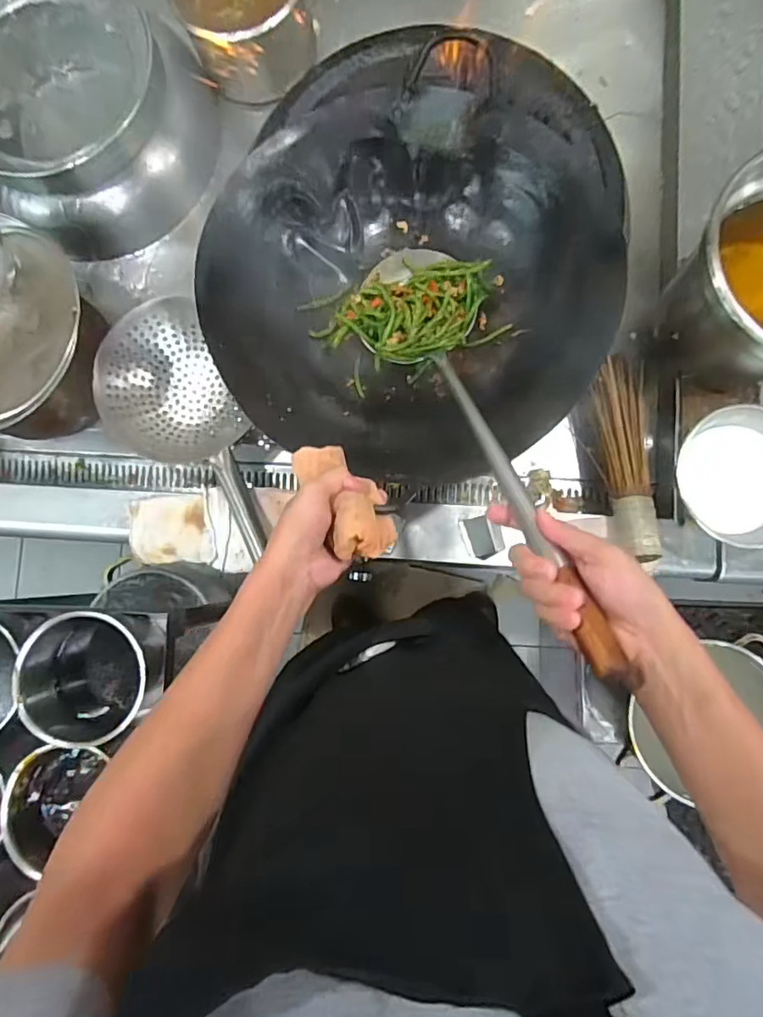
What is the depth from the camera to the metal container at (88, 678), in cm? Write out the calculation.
Opposite edges: (11, 678), (162, 678)
True size across the line of sight ≈ 20.2 cm
Apparent size = 162 − 11 = 151 px
Focal length ≈ 540 px
Distance from the camera = focal length × true size ÷ apparent size = 540 × 20.2 ÷ 151 = 72.2 cm
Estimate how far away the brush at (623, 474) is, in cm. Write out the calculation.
Opposite edges: (624, 355), (645, 569)
True size across the line of sight ≈ 28.6 cm
Apparent size = √((645 − 624)² + (569 − 355)²) = 215 px
Distance from the camera = focal length × true size ÷ apparent size = 540 × 28.6 ÷ 215 = 71.8 cm
